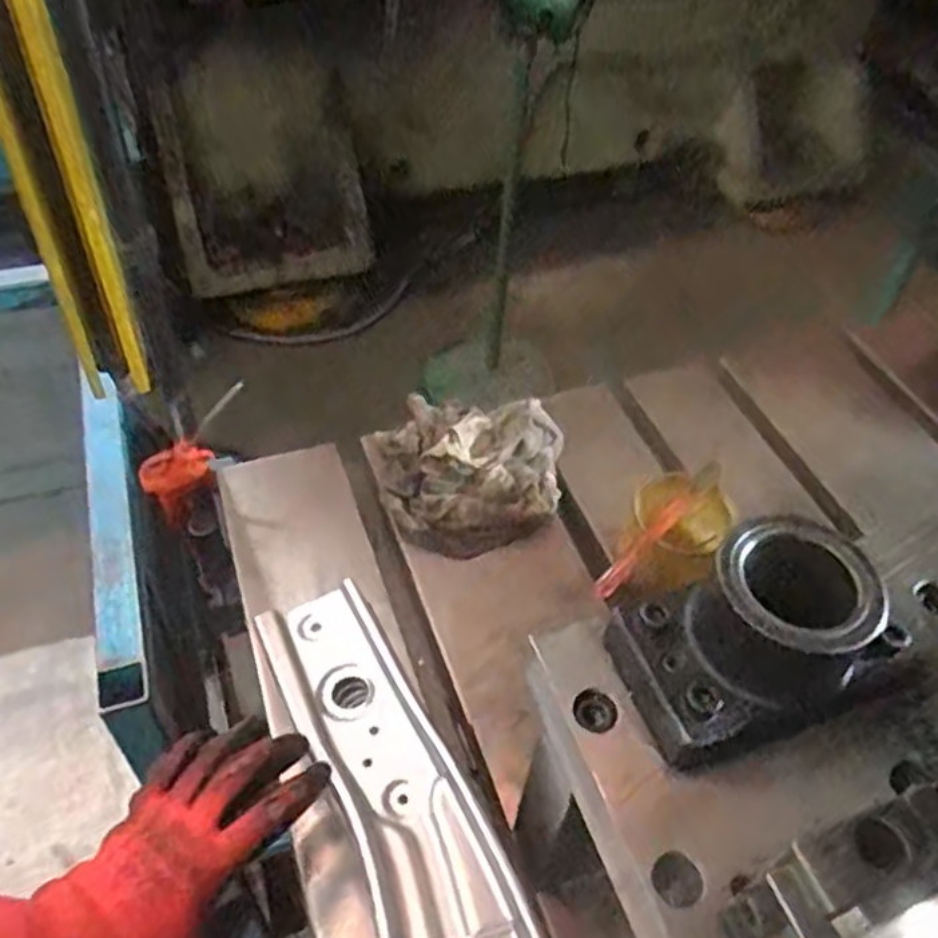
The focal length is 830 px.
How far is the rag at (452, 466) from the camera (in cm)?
77.0
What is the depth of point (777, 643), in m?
0.339
